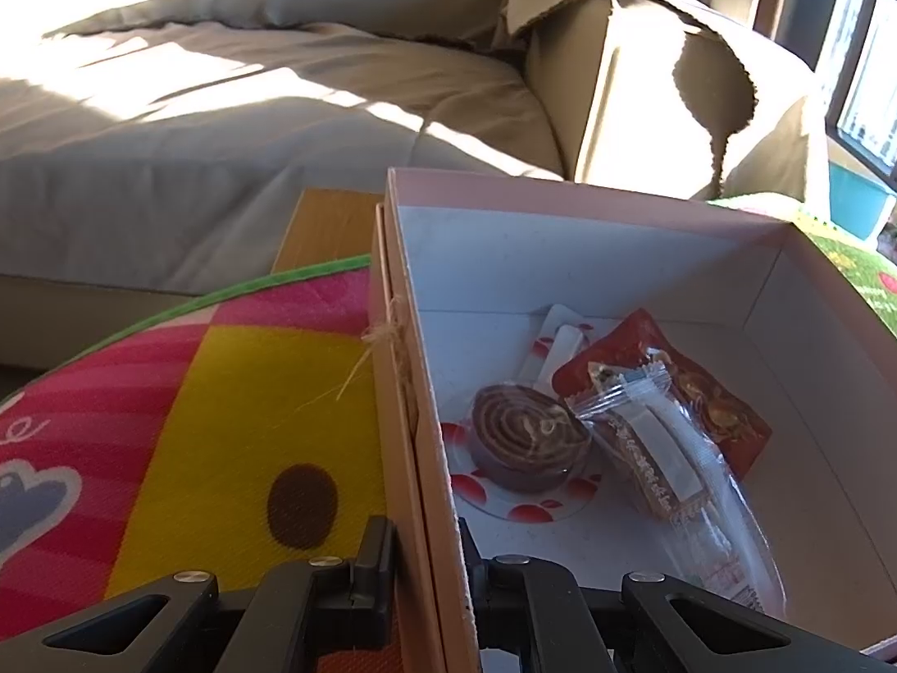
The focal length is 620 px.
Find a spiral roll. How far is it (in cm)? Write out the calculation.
Position in the image: (525, 436)
Edges: (469, 417), (579, 465)
Apparent size = sqrt((579 - 469)**2 + (465 - 417)**2) = 120 px
Actual size ~ 4.0 cm
Distance = focal length * actual size / apparent size = 620 * 4.0 / 120 = 20.7 cm
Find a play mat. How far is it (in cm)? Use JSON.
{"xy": [215, 436], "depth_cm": 19.8}
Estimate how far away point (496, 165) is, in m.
0.62
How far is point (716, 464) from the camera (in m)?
0.18
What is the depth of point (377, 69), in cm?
79.1
